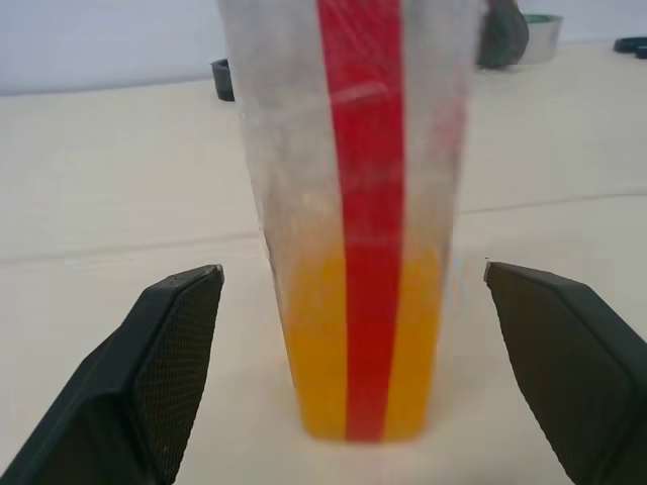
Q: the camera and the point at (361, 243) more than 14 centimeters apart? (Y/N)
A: N
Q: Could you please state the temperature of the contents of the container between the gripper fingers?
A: The temperature of the contents cannot be determined from a photo.
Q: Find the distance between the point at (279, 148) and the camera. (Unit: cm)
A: around 8.0 centimeters
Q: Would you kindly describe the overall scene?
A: A tall, translucent container with an orange lower portion and a vertical red stripe stands on a pale surface between two dark gripper fingers. A few small items, including some dark ones, are visible in the background near a light-coloured wall.
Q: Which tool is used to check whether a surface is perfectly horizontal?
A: A spirit level
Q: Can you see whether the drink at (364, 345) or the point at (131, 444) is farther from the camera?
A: the drink at (364, 345)
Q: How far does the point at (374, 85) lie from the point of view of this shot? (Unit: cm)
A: around 7.2 centimeters
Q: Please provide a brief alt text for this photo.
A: Red-striped container between two dark gripper fingers
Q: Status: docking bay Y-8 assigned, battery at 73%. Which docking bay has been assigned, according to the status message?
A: The assigned docking bay is Y-8.
